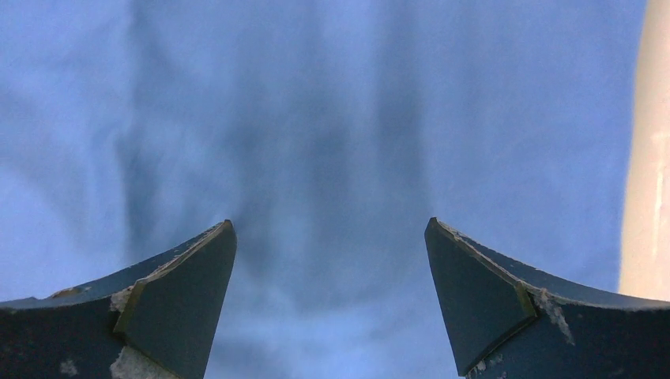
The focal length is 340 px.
- At what distance from the camera does the surface at (x=85, y=231) appear? Report lengths in cm.
- Roughly 14.7 centimeters
- Which object, the surface at (x=619, y=212) or the surface at (x=28, y=295), has more distance to the camera?
- The surface at (x=619, y=212)
- Which is nearer in depth, the surface at (x=239, y=265) or the surface at (x=570, y=196)?
- The surface at (x=239, y=265)
- Depth estimate for the surface at (x=125, y=354), please. Report lengths in cm.
- Roughly 7.1 centimeters
- From where this photo was taken, how far away is the surface at (x=373, y=156)? Report lengths in cm.
- Roughly 16.9 centimeters
- I'd like to know the distance between the surface at (x=619, y=212) and the surface at (x=373, y=156). Report lengths in cm.
- Roughly 16.0 centimeters
